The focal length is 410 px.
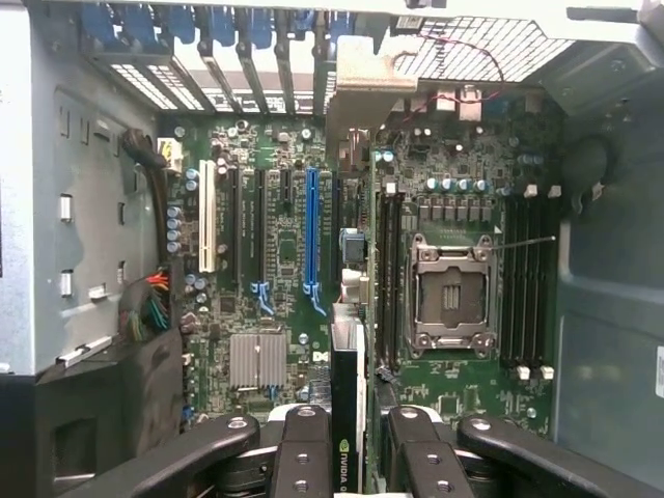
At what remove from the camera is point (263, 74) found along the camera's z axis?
9.56 inches

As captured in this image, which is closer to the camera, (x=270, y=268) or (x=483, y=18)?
(x=483, y=18)

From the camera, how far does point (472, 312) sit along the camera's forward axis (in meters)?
0.338

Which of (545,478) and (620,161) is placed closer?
(545,478)

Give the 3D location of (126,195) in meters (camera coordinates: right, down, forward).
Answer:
(-0.137, -0.039, 0.272)

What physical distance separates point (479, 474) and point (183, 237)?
0.931 feet

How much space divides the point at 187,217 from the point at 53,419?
174 mm

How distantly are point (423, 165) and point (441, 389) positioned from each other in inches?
7.37

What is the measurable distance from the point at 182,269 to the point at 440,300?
20.9 cm

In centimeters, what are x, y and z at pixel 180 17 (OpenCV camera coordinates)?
(-7.5, -11.7, 20.0)

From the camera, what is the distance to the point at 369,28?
0.214 meters

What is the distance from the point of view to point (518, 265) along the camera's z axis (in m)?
0.336

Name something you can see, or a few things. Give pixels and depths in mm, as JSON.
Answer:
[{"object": "gpu", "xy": [346, 399], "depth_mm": 124}, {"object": "motherboard", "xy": [259, 259], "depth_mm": 322}]

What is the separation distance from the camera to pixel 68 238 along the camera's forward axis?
0.683ft

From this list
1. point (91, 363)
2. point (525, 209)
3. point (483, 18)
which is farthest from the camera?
point (525, 209)

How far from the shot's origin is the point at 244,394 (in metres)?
0.332

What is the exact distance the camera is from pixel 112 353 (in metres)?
0.230

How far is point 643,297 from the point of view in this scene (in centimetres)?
25.4
